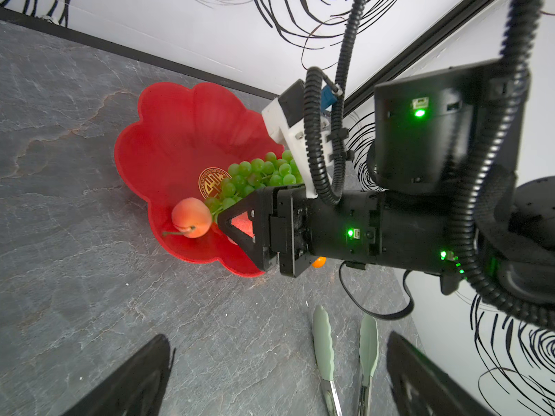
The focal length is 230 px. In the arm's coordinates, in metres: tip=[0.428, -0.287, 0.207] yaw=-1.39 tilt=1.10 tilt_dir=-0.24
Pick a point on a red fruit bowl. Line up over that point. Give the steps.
Red fruit bowl: at (197, 132)
Spot straight below the gripper: (151, 345)
Offset right in the picture ≈ -0.001 m
Offset up in the picture ≈ 0.253 m
Picture right, in the arm's axes = (cos(yaw), sin(yaw)) = (cos(-1.39), sin(-1.39)) = (0.180, -0.984)
Picture up, in the arm's axes = (-sin(yaw), cos(yaw)) = (0.984, 0.180)
Move = offset right · picture right + offset up · picture up = -0.001 · (0.180, -0.984) + 0.253 · (0.984, 0.180) = (0.249, 0.047) m
Target = tip + move = (0.428, -0.287) + (0.249, 0.047) = (0.677, -0.240) m
Length of the move = √(0.249² + 0.047²) = 0.253 m
Lined up to begin with (within 0.02 m)? 0.253 ≥ 0.02, so no
